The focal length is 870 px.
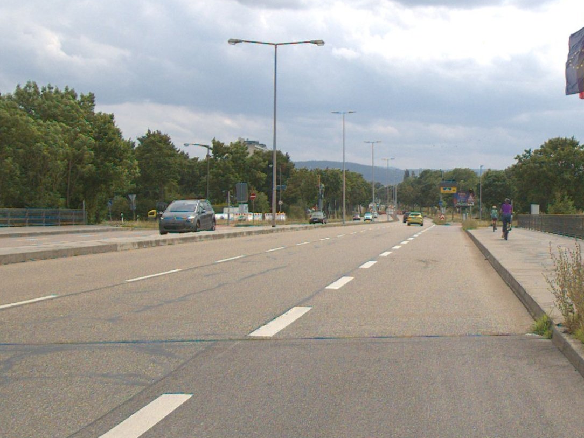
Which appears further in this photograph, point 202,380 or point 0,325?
point 0,325

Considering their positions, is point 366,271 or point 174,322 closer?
point 174,322

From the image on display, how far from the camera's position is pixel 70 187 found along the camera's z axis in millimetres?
63876

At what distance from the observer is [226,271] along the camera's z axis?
63.6ft

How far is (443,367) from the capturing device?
818 centimetres

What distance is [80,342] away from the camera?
9.31 m

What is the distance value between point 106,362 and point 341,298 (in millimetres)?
6558

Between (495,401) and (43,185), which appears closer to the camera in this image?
(495,401)

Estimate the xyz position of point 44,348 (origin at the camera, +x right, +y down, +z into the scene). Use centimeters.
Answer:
(-243, 122, 887)

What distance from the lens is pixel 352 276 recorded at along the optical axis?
18527 millimetres

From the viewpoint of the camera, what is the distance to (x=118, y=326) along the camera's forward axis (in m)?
10.5

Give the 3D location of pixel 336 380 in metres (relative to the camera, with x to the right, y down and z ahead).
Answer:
(0.40, 1.35, 7.69)

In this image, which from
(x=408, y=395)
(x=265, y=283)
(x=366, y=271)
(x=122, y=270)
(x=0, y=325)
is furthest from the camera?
(x=366, y=271)

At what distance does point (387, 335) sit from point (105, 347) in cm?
320

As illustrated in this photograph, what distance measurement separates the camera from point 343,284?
16.8 metres

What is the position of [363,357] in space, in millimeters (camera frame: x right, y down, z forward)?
(711, 1314, 8676)

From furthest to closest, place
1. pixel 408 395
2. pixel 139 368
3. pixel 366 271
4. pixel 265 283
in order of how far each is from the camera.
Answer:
pixel 366 271, pixel 265 283, pixel 139 368, pixel 408 395

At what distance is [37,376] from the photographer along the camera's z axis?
765cm

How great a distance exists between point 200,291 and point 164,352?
6040 millimetres

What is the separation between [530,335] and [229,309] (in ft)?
13.9

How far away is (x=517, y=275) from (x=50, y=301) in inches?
357

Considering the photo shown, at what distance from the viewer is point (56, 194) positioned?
60.4 m

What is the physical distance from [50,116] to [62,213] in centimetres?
667
